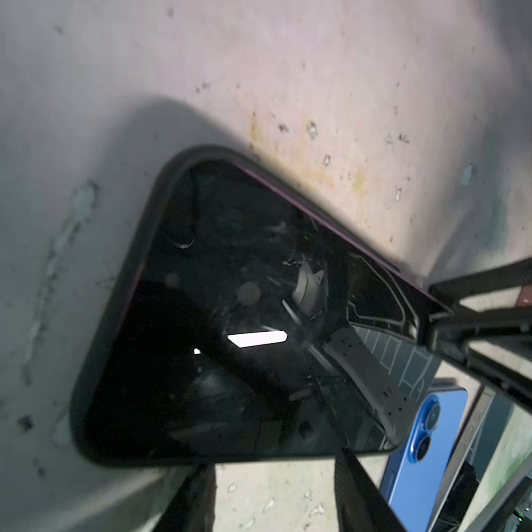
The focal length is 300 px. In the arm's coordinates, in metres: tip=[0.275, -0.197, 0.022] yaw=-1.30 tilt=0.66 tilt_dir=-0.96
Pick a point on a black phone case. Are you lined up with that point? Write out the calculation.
Black phone case: at (117, 322)
Spot straight below the gripper: (254, 444)
Error right in the image ≈ -0.035 m
Error up in the image ≈ 0.048 m
Image right, in the arm's axes = (cos(yaw), sin(yaw)) = (cos(-1.30), sin(-1.30)) = (0.267, -0.964)
Image up, in the arm's axes = (-sin(yaw), cos(yaw)) = (0.964, 0.267)
Move = error right · image right + error up · image up = -0.035 · (0.267, -0.964) + 0.048 · (0.964, 0.267) = (0.037, 0.047) m
New position = tip + move = (0.275, -0.197) + (0.037, 0.047) = (0.312, -0.150) m
Distance to move = √(0.037² + 0.047²) = 0.060 m
Lined up (within 0.02 m)? 0.060 ≥ 0.02, so no
